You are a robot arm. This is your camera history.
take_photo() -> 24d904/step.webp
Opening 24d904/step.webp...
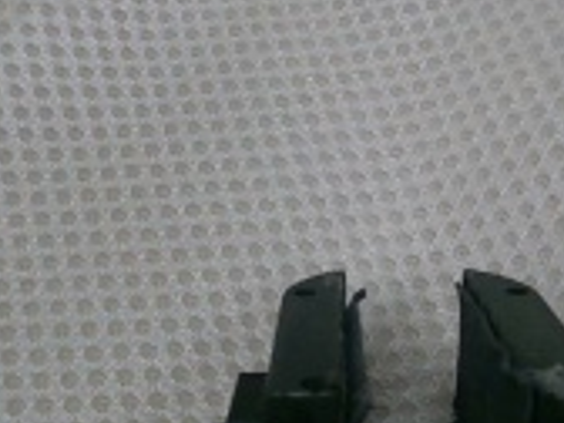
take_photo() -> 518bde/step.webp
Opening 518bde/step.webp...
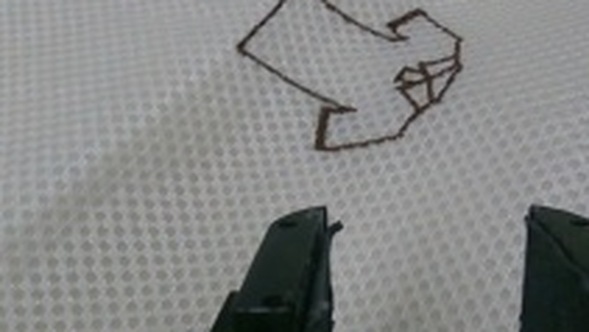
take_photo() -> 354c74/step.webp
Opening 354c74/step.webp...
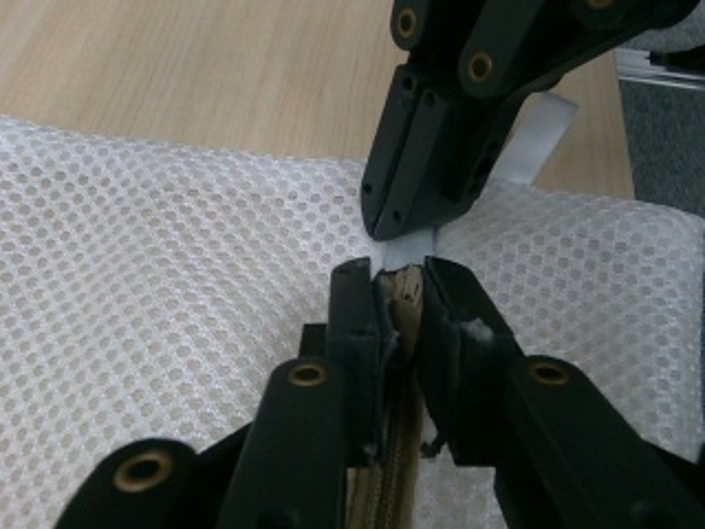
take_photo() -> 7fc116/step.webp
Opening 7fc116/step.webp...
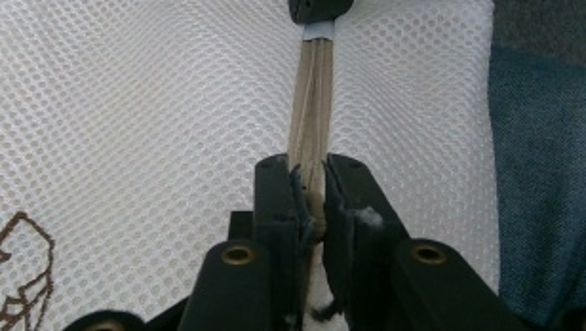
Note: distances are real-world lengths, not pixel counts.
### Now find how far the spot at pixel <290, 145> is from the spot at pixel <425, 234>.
Estimated: 5.5 cm.

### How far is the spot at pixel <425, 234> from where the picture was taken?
13.4 cm or so.

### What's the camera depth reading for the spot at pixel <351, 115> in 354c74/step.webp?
The spot at pixel <351, 115> in 354c74/step.webp sits about 15.0 cm away.

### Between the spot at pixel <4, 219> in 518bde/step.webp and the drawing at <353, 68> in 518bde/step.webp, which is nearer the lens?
Pretty sure it's the spot at pixel <4, 219> in 518bde/step.webp.

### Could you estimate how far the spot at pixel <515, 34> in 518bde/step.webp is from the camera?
Maybe 19.0 cm.

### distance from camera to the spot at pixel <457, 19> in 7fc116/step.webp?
Approximately 16.7 cm.

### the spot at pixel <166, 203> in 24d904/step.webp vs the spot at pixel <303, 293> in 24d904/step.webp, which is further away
The spot at pixel <166, 203> in 24d904/step.webp is the more distant one.

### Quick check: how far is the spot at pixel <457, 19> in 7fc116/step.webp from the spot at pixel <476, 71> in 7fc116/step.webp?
~2.4 cm

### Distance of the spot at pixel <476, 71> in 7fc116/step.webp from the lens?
It's 16.0 cm away.

